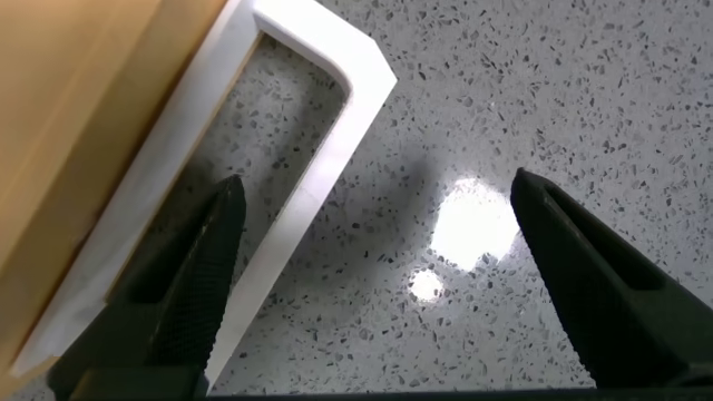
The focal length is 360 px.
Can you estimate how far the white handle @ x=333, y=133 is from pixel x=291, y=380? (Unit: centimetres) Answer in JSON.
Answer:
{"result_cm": 12.0}
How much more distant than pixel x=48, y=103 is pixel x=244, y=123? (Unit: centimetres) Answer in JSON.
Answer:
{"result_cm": 7.2}
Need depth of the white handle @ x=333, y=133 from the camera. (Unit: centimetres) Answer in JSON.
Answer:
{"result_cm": 12.2}
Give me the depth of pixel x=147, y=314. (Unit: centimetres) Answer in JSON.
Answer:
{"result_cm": 6.9}
